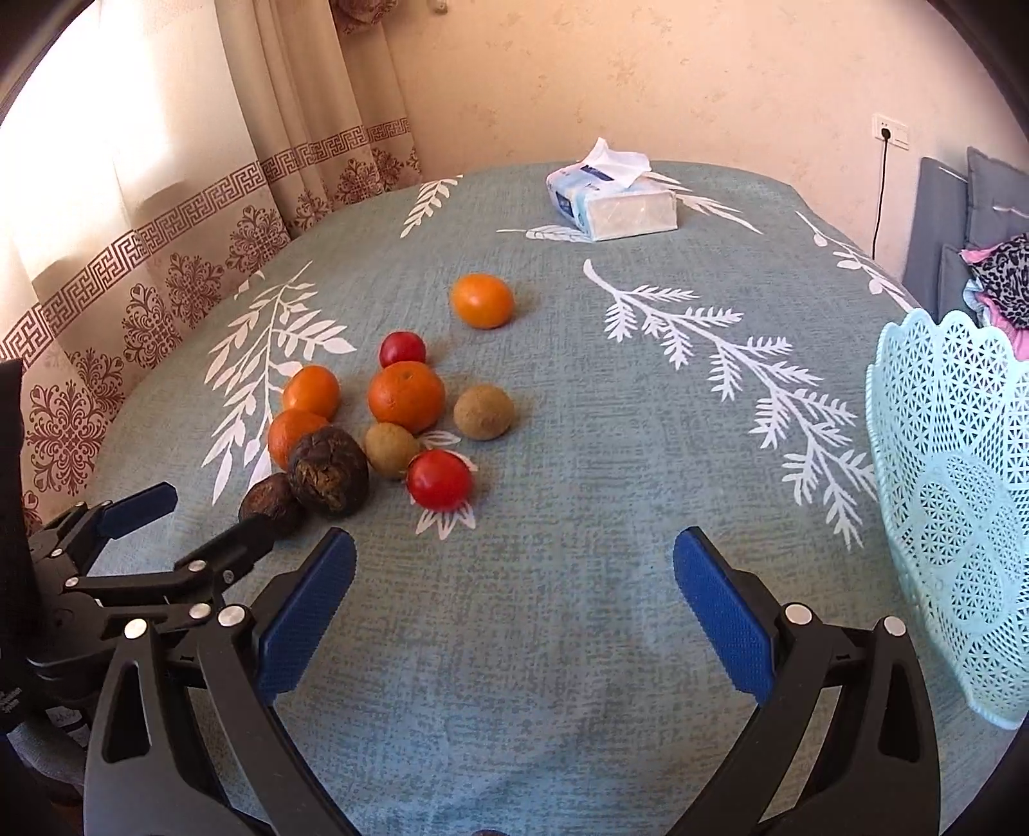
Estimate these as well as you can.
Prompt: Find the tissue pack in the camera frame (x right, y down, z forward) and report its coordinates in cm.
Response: [8.0, -19.9, 29.6]

